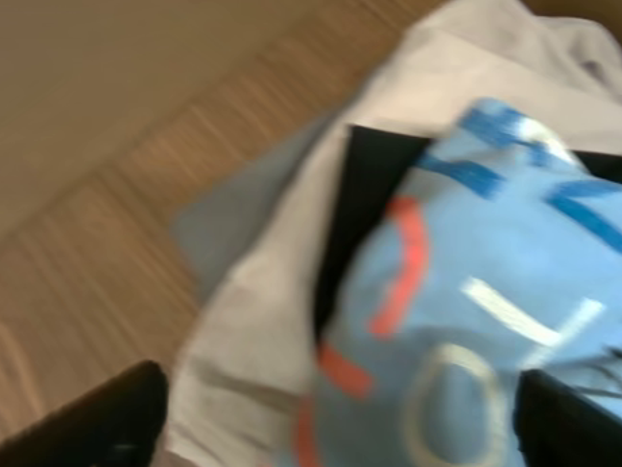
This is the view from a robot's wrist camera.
[request] Compute the depth of the spot at (108, 145) in camera coordinates.
Options: 12 inches | 7 inches
[reply] 12 inches
[request] Give me the range from the camera to the spot at (248, 351).
Options: 8 inches | 26 inches | 18 inches | 12 inches
[reply] 8 inches
[request] distance the spot at (272, 362) and the spot at (602, 123)
Options: 7 inches | 4 inches | 17 inches | 11 inches
[reply] 7 inches
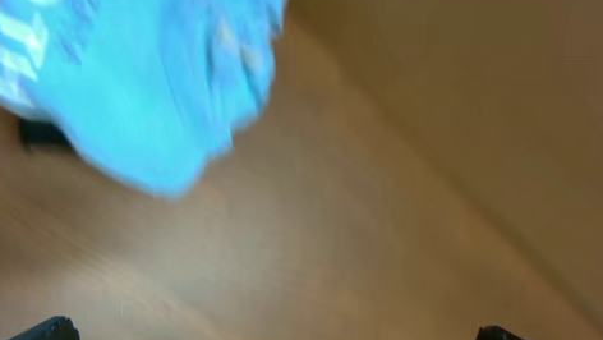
[request] Compute the depth of the spot at (188, 104) in camera coordinates.
Options: 14 inches | 30 inches | 3 inches | 7 inches
[reply] 14 inches
[request] Give me the range from the camera to the spot at (143, 288).
Options: 16 inches | 8 inches | 23 inches | 12 inches
[reply] 16 inches
[request] distance the spot at (188, 104) and the spot at (590, 225)
Options: 92 inches | 45 inches | 22 inches | 11 inches
[reply] 22 inches
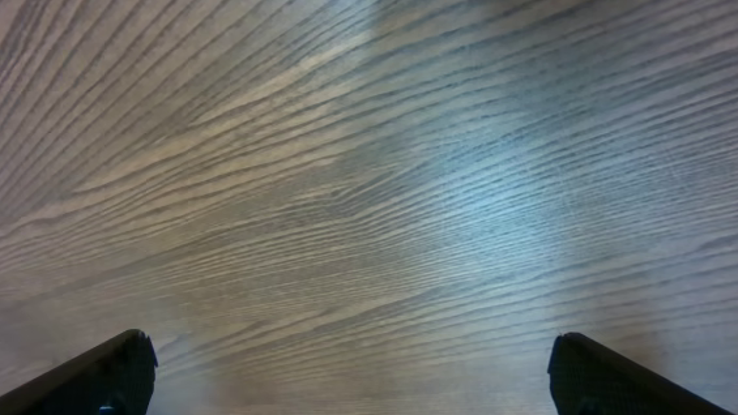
[request] Compute the depth of the spot at (736, 317) in camera coordinates.
Options: 32 inches | 17 inches | 9 inches
[reply] 9 inches
[request] Give me the range from the camera to the spot at (636, 377).
Options: 3 inches | 2 inches
[reply] 3 inches
[request] distance the spot at (1, 132) and the spot at (231, 303)
Options: 15 inches | 29 inches | 8 inches | 4 inches
[reply] 8 inches
